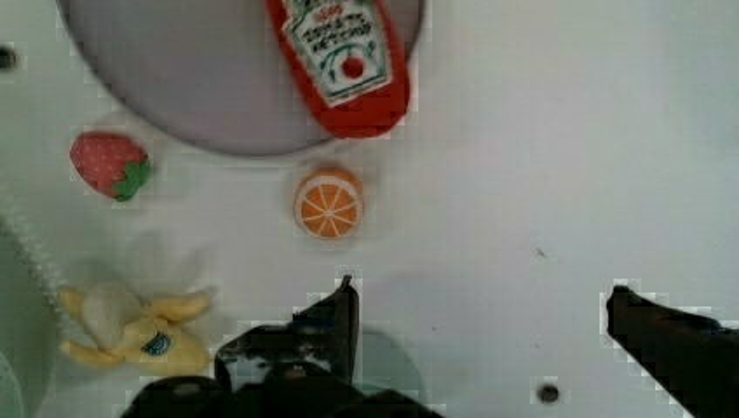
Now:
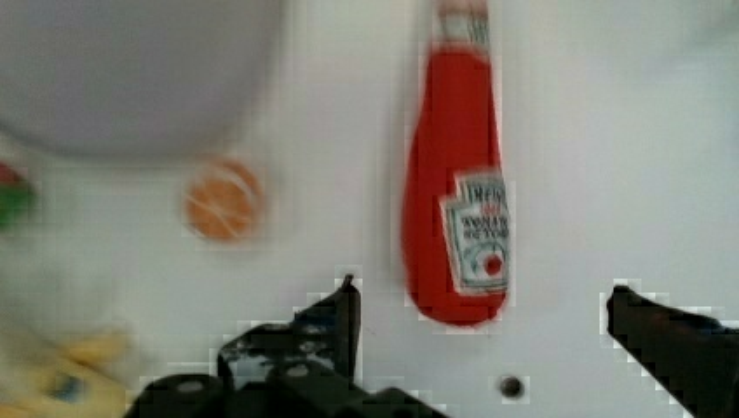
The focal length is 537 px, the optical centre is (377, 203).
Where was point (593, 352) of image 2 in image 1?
[438, 300]
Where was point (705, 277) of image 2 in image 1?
[540, 245]
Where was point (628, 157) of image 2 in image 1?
[482, 133]
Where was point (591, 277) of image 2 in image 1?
[443, 233]
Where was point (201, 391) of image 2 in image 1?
on the gripper
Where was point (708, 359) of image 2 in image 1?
on the gripper
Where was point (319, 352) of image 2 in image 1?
on the gripper
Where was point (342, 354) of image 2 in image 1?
on the gripper
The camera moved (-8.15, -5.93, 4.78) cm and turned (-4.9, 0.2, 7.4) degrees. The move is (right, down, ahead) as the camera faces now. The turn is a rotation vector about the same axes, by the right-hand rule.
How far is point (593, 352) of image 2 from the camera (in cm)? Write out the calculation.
Match in image 1: (438, 300)
Lens distortion: small
With the camera's turn undone = (438, 300) rotated by (4.9, -0.2, -7.4) degrees = (444, 245)
Parallax in x = 444 - 593 = -149 px
Pixels from centre = 444 - 377 = 67 px
Depth = (focal length * move right - pixels from centre * move ahead) / parallax = (537 * (-8.15) - 67 * 4.78) / (-149) = (-4376.55 - 320.26) / (-149) = -4696.81 / (-149) = 31.5 cm
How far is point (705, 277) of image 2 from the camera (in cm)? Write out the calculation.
Match in image 1: (540, 245)
Lens distortion: small
With the camera's turn undone = (540, 245) rotated by (4.9, -0.2, -7.4) degrees = (539, 178)
Parallax in x = 539 - 705 = -166 px
Pixels from centre = 539 - 377 = 162 px
Depth = (focal length * move right - pixels from centre * move ahead) / parallax = (537 * (-8.15) - 162 * 4.78) / (-166) = (-4376.55 - 774.36) / (-166) = -5150.91 / (-166) = 31.0 cm
